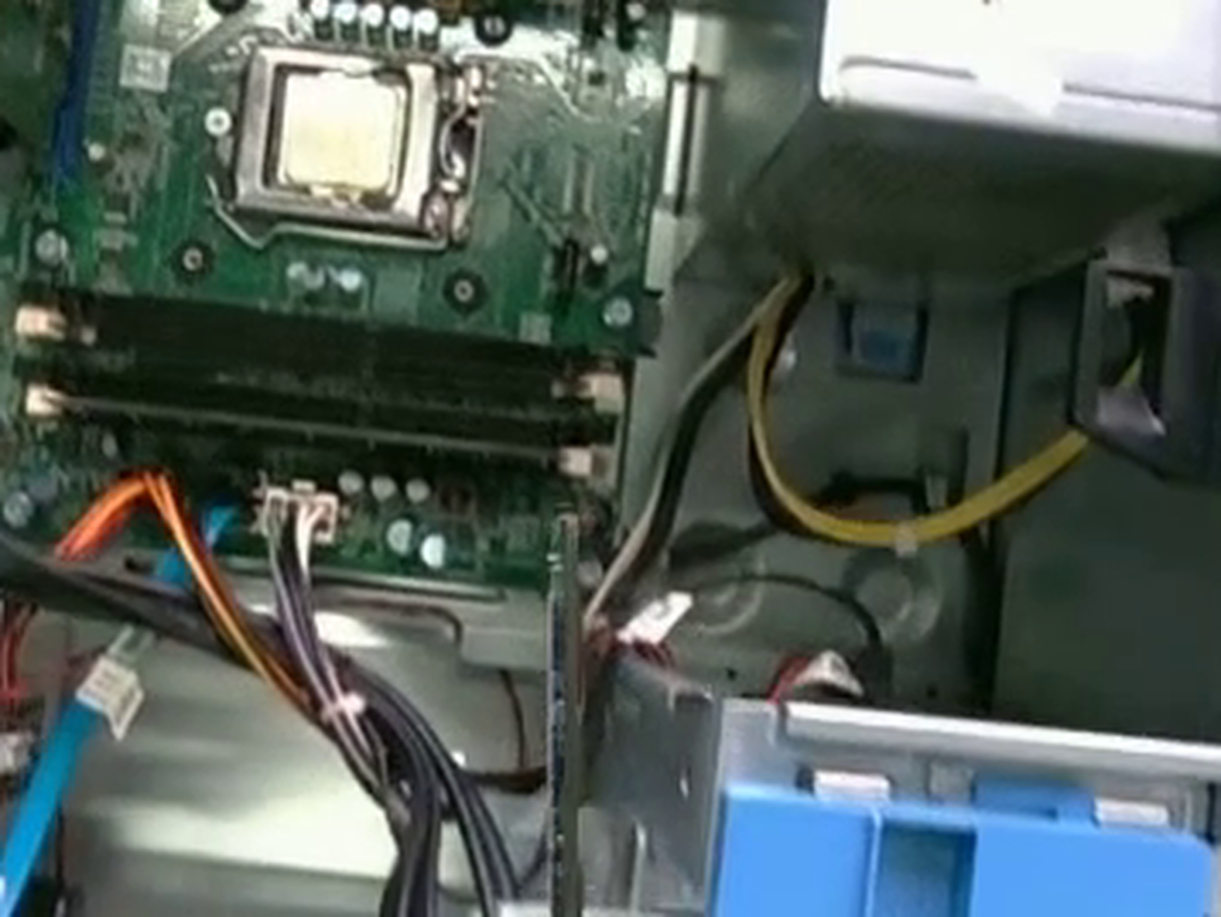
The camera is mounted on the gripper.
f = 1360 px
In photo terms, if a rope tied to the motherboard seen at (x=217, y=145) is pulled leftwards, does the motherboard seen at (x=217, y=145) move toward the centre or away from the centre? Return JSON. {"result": "away from the centre"}
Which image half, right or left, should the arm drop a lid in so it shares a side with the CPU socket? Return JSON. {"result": "left"}
